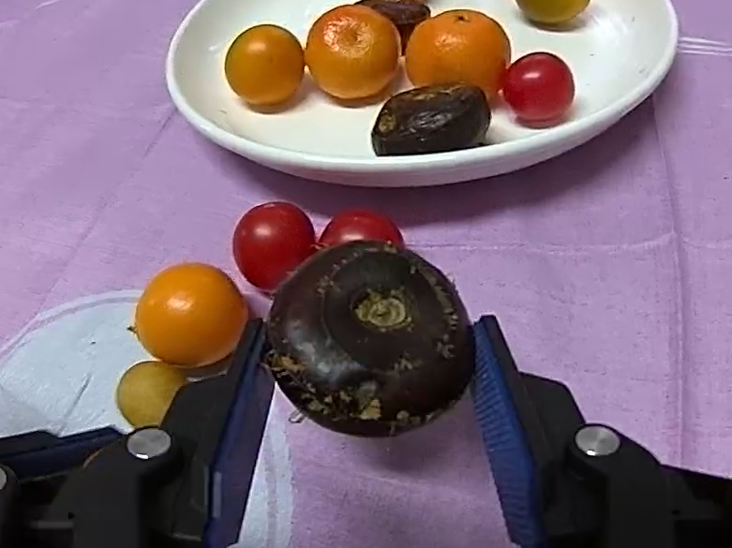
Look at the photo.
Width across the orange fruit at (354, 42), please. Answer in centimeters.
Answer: 4.3 centimeters
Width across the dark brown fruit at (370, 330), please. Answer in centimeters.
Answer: 4.0 centimeters
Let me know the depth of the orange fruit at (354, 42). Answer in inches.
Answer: 9.7 inches
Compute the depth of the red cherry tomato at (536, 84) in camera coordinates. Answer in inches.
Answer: 8.7 inches
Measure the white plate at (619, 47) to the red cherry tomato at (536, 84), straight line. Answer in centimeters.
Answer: 7.8 centimeters
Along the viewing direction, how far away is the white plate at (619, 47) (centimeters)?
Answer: 26.5 centimeters
